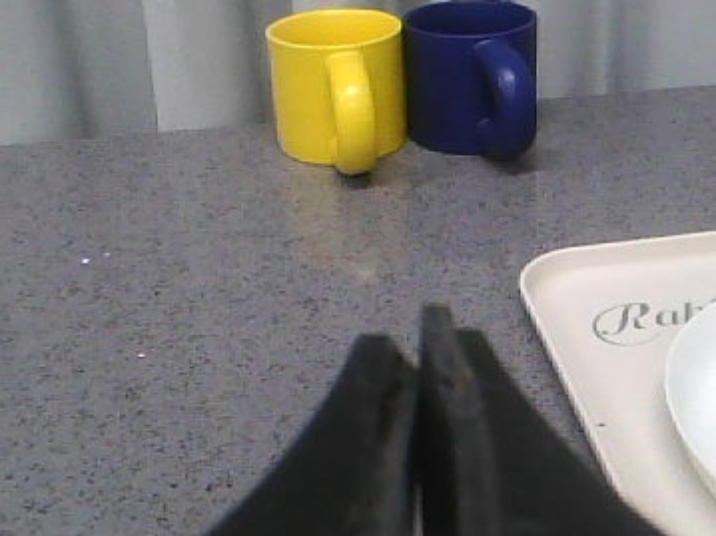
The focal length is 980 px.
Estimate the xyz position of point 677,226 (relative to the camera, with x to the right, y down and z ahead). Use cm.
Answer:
(17.5, -2.3, 52.7)

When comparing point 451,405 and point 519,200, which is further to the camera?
point 519,200

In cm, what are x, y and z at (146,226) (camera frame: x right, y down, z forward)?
(-12.2, -2.5, 57.3)

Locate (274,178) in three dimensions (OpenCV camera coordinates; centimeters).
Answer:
(-5.3, -5.7, 61.9)

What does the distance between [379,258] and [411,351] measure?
0.298 feet

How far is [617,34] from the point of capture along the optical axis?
70.1 cm

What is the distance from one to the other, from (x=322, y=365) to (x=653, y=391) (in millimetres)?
142

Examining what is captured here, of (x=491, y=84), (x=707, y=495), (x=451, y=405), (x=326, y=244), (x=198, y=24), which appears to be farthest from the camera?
(x=198, y=24)

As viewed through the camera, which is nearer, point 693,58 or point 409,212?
point 409,212

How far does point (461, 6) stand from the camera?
65.5 cm

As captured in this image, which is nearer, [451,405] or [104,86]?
[451,405]

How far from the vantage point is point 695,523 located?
1.124 ft

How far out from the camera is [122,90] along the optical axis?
70.3cm

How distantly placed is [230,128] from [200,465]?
357 mm

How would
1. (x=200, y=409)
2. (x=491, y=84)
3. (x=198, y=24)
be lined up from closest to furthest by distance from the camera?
(x=200, y=409)
(x=491, y=84)
(x=198, y=24)

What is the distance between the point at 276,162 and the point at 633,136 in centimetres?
23.7

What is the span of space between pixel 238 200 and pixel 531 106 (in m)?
0.18

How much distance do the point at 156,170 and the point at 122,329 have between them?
188mm

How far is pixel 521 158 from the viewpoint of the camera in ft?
2.04

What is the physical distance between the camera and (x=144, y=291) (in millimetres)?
508

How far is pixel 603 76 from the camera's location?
2.347ft

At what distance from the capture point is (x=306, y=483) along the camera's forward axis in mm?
86

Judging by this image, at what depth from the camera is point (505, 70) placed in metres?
0.57
